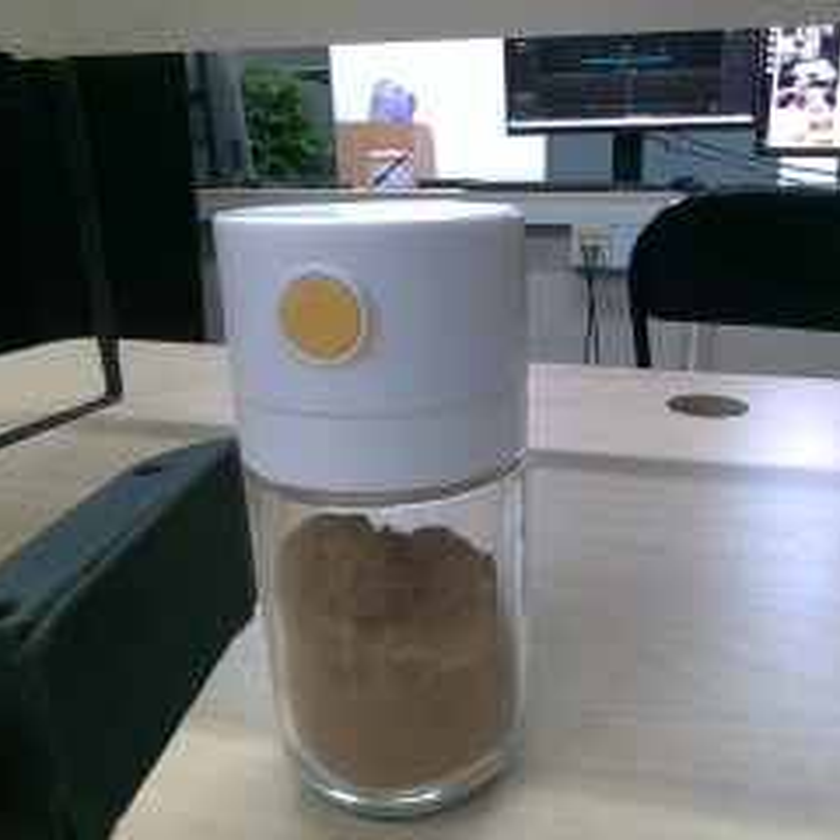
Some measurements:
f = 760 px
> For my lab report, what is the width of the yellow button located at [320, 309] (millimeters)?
That'd be about 14 millimeters.
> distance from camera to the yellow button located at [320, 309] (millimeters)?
Its depth is about 126 millimeters.
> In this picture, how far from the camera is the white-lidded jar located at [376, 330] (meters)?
0.128 meters.
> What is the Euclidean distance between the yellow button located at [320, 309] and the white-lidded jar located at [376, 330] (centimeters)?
The distance is about 1.0 centimeters.
